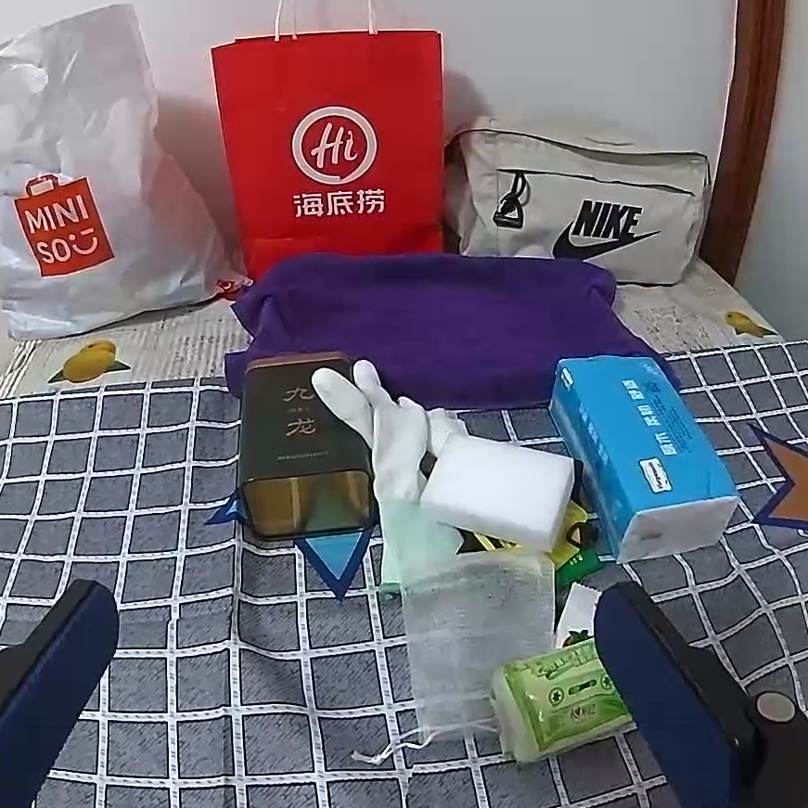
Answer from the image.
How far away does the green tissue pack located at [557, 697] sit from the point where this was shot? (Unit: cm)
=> Approximately 25.0 cm.
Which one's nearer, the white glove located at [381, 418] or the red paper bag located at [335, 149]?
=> The white glove is closest.
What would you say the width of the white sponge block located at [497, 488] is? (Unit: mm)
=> Probably around 55 mm.
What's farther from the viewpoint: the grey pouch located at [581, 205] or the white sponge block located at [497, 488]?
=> The grey pouch is further.
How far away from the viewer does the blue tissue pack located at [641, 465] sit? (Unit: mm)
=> That's 330 mm.
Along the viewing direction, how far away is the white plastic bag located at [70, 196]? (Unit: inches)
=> Looks like 17.4 in.
